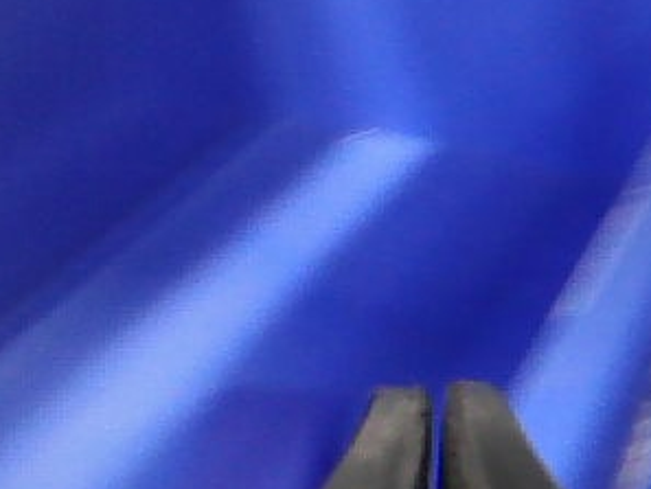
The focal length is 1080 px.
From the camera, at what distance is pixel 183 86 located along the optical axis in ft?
1.976

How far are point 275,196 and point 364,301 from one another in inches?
4.29

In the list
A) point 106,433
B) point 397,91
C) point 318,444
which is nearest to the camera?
point 318,444

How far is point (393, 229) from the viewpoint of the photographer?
0.554 meters

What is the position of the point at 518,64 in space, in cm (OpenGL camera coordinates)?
(10.2, 9.5, -56.2)

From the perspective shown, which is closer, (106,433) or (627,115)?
(106,433)

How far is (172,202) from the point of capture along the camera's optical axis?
594 mm

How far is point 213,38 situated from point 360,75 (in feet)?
0.279

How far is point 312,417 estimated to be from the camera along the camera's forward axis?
38.9cm

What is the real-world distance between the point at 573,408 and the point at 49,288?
0.374m

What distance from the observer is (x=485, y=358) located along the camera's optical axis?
466mm

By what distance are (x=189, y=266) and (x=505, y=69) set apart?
194mm

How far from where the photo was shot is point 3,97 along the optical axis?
0.499 metres

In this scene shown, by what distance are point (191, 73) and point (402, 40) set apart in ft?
0.387

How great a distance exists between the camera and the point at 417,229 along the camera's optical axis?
1.809 ft

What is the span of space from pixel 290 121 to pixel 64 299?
0.189 metres

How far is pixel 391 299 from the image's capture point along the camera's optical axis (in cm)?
50.8

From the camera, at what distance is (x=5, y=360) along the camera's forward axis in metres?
0.501

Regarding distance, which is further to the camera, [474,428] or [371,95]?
[371,95]

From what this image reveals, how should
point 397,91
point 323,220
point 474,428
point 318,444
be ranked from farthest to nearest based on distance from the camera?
point 397,91 > point 323,220 > point 318,444 > point 474,428

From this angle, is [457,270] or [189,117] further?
[189,117]

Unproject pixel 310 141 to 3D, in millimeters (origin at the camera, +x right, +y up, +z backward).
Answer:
(-9, 60, -636)

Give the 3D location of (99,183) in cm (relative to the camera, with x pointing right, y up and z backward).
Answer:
(-11.3, 3.1, -56.4)
